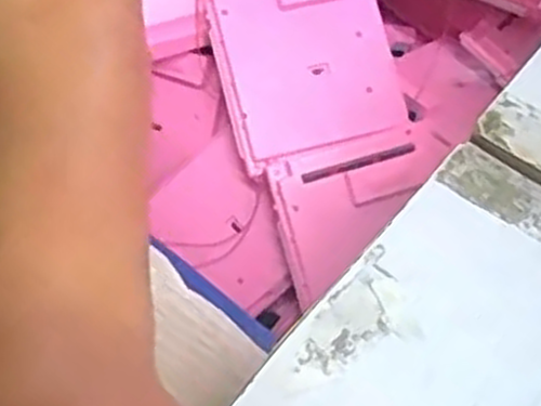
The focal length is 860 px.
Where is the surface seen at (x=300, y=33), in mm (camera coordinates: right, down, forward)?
(23, -131, 657)

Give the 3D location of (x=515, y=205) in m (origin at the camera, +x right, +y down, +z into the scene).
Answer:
(0.103, 0.001, 0.358)

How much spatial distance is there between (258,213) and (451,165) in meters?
0.311

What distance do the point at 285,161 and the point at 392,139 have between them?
8.1cm

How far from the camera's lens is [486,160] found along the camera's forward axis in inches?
14.58

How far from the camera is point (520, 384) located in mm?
316

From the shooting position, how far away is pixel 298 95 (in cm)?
65.1

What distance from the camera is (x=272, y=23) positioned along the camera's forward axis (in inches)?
25.75

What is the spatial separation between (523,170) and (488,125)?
2.5 cm

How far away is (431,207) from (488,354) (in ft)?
0.219

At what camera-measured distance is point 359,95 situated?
25.66 inches

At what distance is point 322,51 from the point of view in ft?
2.152

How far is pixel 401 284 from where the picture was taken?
0.338 meters

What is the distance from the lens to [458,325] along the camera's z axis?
1.077 feet

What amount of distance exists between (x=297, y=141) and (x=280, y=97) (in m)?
0.036

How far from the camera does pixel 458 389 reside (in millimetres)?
315

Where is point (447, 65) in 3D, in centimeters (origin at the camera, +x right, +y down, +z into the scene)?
(16.1, -12.5, 77.2)
